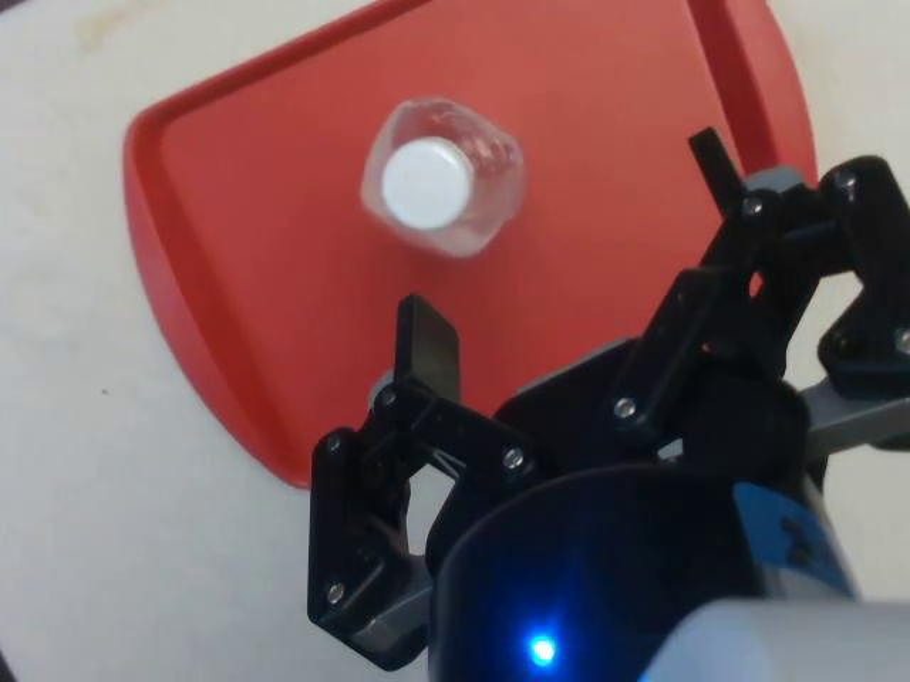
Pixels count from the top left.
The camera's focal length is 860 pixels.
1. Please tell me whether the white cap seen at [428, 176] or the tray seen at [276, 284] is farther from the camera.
the tray
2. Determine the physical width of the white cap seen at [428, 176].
1.3 inches
